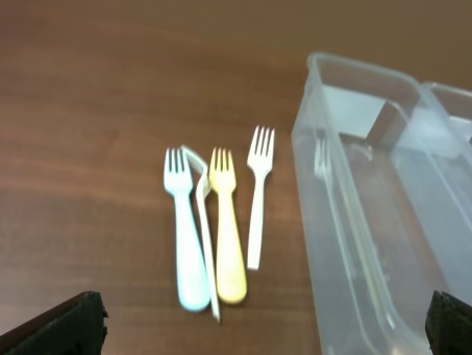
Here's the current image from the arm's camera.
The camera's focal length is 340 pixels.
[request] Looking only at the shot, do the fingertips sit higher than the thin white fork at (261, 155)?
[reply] No.
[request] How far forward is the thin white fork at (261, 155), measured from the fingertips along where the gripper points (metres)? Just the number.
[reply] 0.275
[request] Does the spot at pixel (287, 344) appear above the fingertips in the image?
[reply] No.
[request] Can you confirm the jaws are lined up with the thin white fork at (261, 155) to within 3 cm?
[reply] No.
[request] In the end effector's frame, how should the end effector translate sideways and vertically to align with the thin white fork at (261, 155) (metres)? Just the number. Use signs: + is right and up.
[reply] (-0.006, -0.056)
